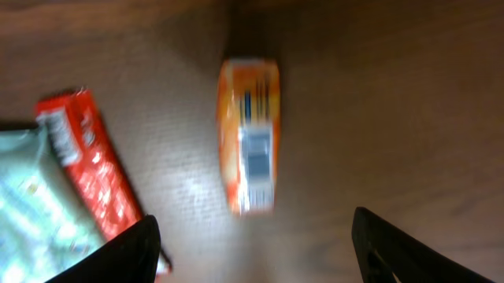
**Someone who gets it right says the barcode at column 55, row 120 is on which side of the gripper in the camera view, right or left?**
Left

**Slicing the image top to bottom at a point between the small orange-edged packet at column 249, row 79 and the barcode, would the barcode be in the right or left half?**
Left

